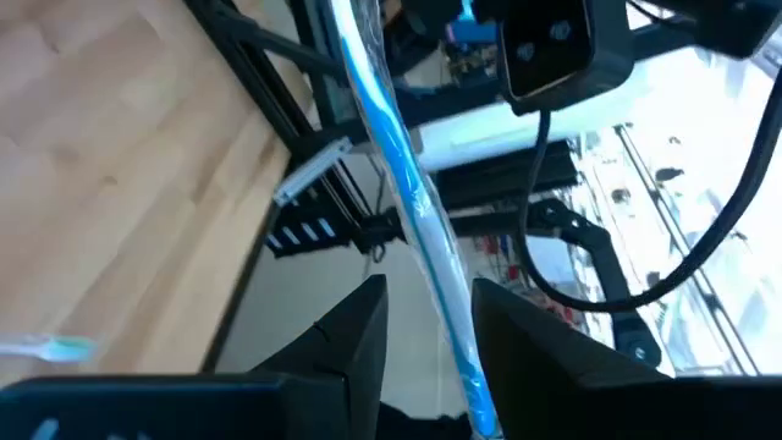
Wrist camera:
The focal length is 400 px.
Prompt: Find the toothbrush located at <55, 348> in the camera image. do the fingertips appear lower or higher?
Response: higher

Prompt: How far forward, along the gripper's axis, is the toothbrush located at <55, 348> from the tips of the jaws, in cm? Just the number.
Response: 14.9

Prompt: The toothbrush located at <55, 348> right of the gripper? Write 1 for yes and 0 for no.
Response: 0

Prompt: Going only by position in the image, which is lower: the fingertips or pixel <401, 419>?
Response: pixel <401, 419>

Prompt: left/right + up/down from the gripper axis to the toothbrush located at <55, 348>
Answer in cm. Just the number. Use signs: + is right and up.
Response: (-26.8, -13.5)

